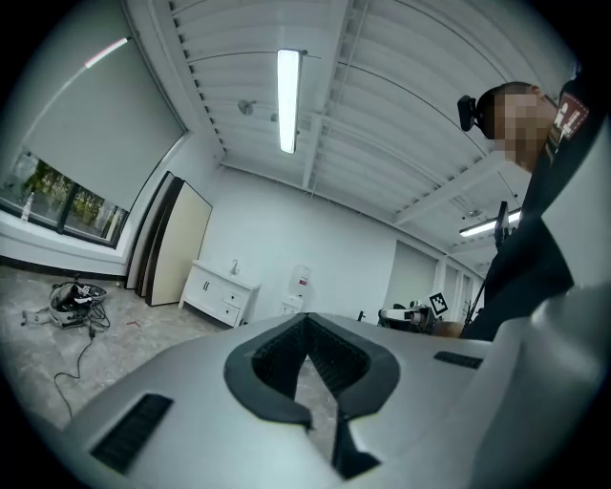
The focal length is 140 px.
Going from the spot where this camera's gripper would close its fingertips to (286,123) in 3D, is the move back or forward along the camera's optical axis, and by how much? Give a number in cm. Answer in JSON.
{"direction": "forward", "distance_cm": 116.9}

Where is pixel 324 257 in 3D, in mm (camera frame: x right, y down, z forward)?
(332, 248, 2585)

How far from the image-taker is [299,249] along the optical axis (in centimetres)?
257.1

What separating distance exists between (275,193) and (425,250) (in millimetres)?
3644

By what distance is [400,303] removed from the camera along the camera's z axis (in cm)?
262.1

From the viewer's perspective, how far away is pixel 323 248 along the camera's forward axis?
8.586 ft

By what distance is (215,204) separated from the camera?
2.589 m

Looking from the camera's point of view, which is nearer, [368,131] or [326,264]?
[368,131]

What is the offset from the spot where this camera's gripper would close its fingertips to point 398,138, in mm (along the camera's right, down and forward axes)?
(1080, -1284, 1188)

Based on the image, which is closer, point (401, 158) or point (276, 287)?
point (401, 158)

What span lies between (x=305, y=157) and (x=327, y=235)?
1.436 m

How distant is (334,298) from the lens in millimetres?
2444

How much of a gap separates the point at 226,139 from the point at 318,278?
313.4 cm

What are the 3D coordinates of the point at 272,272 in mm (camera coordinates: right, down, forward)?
(-574, 503, 2437)

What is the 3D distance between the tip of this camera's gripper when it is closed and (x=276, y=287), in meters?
2.438

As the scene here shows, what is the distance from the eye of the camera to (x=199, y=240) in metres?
2.298

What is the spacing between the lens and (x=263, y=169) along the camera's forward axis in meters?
2.634

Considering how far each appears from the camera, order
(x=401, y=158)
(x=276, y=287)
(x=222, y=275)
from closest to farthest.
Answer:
(x=401, y=158) → (x=222, y=275) → (x=276, y=287)

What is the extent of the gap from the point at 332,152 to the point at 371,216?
144.6cm

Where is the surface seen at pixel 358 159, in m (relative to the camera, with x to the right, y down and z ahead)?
(0.761, -1.211, 1.845)

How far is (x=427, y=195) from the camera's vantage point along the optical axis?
6.055ft

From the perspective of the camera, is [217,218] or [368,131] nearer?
[368,131]

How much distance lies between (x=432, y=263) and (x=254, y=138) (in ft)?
15.555

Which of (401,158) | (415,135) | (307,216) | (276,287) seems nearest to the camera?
(415,135)

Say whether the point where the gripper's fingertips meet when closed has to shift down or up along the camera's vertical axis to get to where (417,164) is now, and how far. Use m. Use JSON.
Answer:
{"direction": "up", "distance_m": 1.087}

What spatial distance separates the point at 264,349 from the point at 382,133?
2.060m

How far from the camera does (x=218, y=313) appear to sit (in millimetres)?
1772
